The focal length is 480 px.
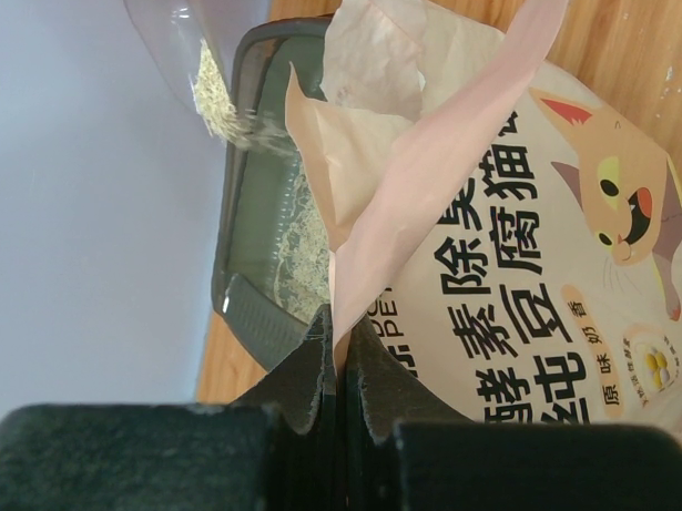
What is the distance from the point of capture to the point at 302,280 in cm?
56.9

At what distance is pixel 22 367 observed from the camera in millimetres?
603

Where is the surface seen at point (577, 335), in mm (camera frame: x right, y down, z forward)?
(99, 34, 199)

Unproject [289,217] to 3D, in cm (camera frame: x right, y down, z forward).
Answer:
(-6.2, -4.6, 58.7)

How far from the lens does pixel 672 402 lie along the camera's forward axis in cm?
23.0

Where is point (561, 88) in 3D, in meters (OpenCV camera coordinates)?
(0.109, -0.082, 0.234)

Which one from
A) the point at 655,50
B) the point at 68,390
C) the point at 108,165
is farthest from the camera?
the point at 68,390

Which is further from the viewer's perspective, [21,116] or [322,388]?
[21,116]

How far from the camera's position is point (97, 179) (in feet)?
1.96

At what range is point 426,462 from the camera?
33 millimetres

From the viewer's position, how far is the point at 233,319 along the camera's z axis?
544 millimetres

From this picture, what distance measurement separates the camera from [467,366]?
17.3cm

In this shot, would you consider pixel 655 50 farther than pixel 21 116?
No

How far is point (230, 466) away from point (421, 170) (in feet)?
0.33

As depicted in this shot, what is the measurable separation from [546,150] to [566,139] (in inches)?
0.61

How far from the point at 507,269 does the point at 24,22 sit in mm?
565

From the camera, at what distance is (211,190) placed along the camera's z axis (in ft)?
2.31

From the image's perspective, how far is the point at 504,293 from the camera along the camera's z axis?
0.625ft

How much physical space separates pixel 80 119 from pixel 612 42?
549 mm

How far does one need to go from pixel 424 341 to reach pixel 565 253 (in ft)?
0.29

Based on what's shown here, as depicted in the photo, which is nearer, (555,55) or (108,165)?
(555,55)

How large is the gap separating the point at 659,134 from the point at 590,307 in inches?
7.14

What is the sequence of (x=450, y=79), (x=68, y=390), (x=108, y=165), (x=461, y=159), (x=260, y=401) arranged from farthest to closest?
1. (x=68, y=390)
2. (x=108, y=165)
3. (x=450, y=79)
4. (x=461, y=159)
5. (x=260, y=401)
